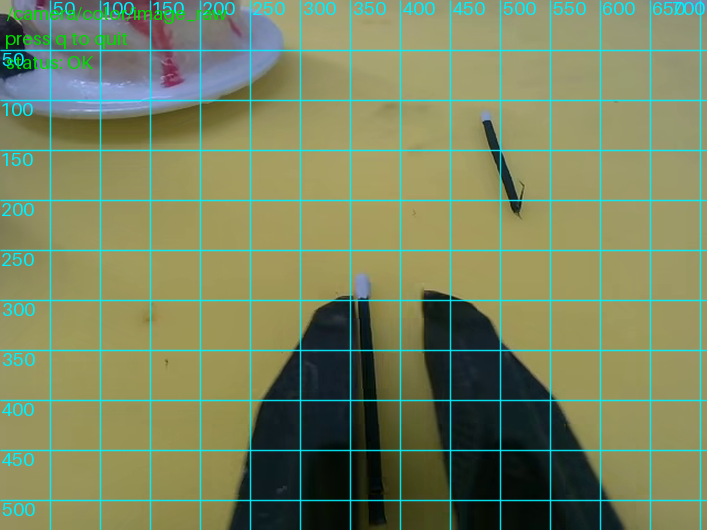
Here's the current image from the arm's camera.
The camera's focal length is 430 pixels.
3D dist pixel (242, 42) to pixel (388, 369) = 156mm
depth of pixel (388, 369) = 93mm
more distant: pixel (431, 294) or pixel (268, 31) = pixel (268, 31)
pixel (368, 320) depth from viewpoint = 102mm
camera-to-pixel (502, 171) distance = 144mm
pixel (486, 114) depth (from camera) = 171mm
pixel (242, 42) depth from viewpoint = 181mm
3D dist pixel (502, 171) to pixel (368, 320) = 77mm
